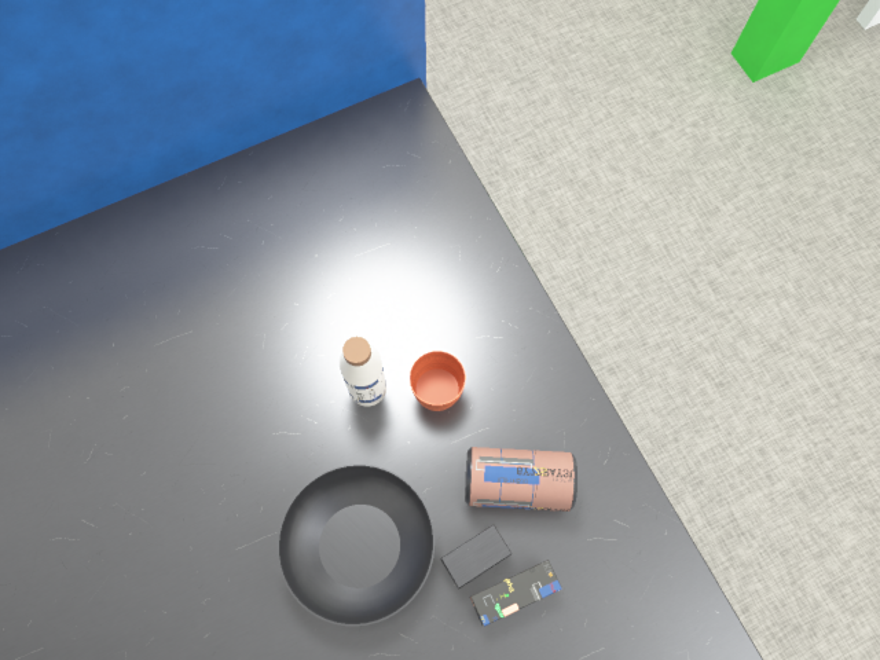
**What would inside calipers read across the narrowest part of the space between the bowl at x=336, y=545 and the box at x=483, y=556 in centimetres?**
1.1

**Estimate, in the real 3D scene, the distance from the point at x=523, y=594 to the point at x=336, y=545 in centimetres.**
21.8

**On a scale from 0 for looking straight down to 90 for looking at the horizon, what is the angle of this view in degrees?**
20

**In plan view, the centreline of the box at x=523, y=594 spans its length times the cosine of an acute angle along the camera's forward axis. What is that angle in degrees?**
65

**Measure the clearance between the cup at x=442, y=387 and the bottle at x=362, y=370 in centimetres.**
2.8

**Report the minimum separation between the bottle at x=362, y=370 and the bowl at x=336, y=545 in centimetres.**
7.8

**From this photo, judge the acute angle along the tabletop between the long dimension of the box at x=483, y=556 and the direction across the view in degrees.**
32

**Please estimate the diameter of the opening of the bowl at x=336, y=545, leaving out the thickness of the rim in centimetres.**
16.8

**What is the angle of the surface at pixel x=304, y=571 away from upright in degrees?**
56

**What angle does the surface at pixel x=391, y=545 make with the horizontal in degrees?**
0

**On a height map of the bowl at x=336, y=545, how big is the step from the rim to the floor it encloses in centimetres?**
4.2

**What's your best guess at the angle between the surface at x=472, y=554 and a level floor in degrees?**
0

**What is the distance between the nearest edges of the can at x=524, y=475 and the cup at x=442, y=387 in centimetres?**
5.5

